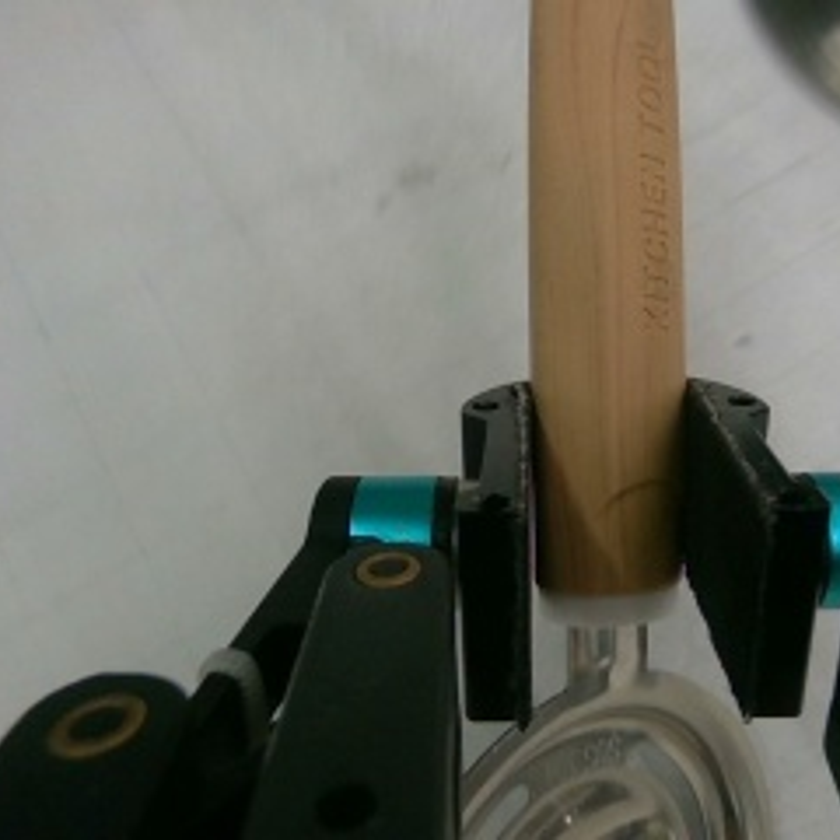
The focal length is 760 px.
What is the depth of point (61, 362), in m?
0.161
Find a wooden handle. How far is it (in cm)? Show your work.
Pixel: (603, 75)
Edge pixels: (534, 298), (681, 295)
Apparent size = sqrt((681 - 534)**2 + (298 - 295)**2) = 147 px
True size ~ 1.7 cm
Depth = focal length * true size / apparent size = 760 * 1.7 / 147 = 8.8 cm
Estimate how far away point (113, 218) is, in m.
0.174
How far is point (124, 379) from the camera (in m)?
0.159
